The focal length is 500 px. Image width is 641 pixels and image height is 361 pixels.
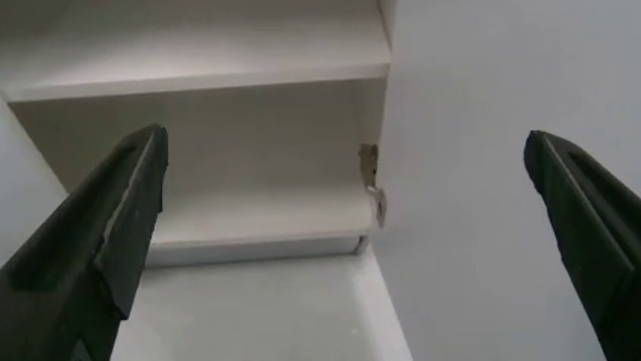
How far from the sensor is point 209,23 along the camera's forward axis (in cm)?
51.4

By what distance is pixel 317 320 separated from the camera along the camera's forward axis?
71.2cm

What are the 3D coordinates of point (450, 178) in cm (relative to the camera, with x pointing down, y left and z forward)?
(-0.2, -10.0, 38.3)

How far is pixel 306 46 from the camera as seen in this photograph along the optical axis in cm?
49.1

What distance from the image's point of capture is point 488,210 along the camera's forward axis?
334 millimetres

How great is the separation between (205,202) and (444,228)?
15.54 inches

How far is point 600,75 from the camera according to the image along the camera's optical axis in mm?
205

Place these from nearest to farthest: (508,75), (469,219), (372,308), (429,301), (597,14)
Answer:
(597,14) → (508,75) → (469,219) → (429,301) → (372,308)

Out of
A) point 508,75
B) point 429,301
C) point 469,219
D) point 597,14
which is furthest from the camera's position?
point 429,301

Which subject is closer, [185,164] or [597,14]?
[597,14]

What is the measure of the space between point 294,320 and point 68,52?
0.45 meters

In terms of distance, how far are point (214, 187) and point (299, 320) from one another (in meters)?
0.23

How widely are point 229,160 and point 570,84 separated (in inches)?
22.77

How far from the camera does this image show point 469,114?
13.06 inches

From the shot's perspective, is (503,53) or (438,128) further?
(438,128)

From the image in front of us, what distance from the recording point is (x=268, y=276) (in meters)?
0.75

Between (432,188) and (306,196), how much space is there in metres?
0.30

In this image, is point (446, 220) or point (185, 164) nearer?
point (446, 220)

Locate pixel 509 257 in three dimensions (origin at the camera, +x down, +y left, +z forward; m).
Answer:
(0.048, -0.120, 0.319)

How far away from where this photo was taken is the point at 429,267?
47.3cm

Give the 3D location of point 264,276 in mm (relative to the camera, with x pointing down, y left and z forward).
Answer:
(143, 85, 750)

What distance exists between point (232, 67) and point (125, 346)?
1.442 feet

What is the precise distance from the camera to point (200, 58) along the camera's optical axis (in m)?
0.48
